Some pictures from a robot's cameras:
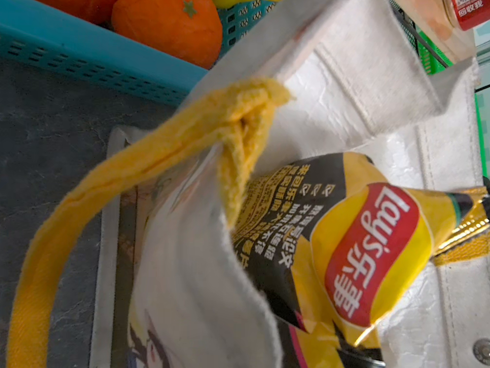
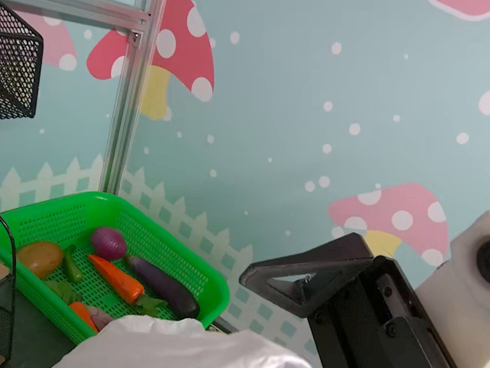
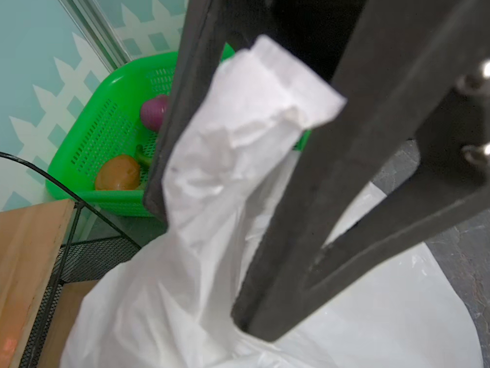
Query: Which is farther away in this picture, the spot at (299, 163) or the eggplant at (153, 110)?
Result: I think the eggplant at (153, 110).
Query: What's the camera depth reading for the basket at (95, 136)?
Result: About 52.9 centimetres.
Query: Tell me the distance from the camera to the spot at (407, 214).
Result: Close to 8.0 centimetres.
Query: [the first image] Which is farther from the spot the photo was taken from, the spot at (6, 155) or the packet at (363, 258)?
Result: Looks like the spot at (6, 155).
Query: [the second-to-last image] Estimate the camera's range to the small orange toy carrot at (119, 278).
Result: Depth: 61.6 centimetres.
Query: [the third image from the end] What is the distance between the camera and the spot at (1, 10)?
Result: I'd estimate 13.8 centimetres.
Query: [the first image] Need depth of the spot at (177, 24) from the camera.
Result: 21.4 centimetres, roughly.
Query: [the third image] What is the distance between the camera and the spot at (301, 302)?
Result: Roughly 7.3 centimetres.
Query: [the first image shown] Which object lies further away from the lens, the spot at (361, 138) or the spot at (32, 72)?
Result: Looks like the spot at (32, 72).
